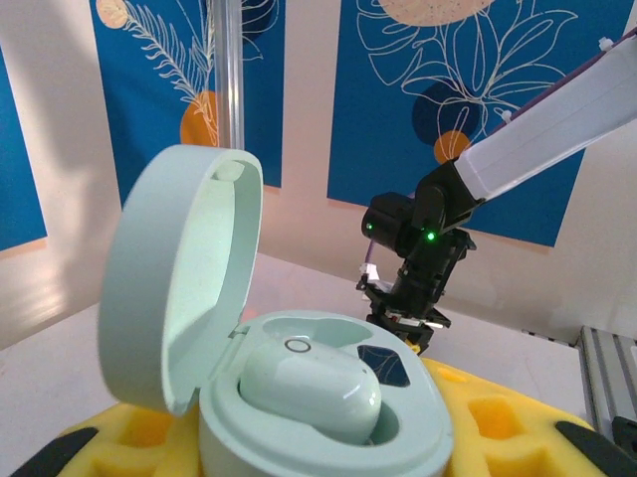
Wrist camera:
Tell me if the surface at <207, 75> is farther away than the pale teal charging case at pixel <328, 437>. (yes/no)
Yes.
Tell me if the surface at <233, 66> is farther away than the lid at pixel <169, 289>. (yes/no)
Yes.
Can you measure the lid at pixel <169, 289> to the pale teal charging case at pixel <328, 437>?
Roughly 3.0 cm.
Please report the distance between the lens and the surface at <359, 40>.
Roughly 67.4 cm.
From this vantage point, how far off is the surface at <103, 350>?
Roughly 5.0 cm.
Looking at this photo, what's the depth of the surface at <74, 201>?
Roughly 58.9 cm.
